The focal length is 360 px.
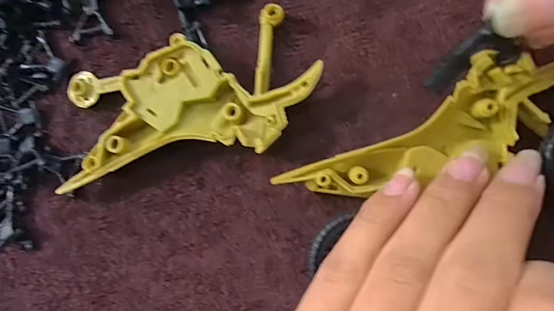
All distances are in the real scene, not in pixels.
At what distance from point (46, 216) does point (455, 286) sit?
0.500 ft

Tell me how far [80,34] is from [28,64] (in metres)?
0.03

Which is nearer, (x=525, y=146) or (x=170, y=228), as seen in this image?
(x=525, y=146)

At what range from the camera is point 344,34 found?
0.14 meters

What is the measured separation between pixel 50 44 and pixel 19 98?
0.088ft

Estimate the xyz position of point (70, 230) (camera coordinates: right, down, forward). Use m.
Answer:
(-0.087, 0.031, 0.145)

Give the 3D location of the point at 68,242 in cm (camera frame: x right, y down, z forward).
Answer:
(-8.7, 3.7, 14.5)

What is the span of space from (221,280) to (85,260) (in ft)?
0.19

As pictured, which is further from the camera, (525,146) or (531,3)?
(525,146)

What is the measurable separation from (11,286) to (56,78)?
8.9 cm

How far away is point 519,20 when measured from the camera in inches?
3.68

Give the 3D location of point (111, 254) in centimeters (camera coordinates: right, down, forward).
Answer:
(-6.8, 4.0, 14.3)

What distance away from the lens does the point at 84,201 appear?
0.477 feet

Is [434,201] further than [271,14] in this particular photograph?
No

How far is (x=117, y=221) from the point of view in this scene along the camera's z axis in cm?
14.4

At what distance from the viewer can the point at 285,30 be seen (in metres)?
0.14

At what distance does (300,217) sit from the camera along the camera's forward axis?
5.40 inches

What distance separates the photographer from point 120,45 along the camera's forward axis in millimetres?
151

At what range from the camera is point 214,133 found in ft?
0.43

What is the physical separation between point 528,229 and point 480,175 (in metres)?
0.02

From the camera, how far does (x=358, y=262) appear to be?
0.10 metres

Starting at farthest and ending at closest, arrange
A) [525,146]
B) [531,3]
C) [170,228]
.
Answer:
[170,228], [525,146], [531,3]

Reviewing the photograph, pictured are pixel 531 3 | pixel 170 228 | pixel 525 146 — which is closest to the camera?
pixel 531 3
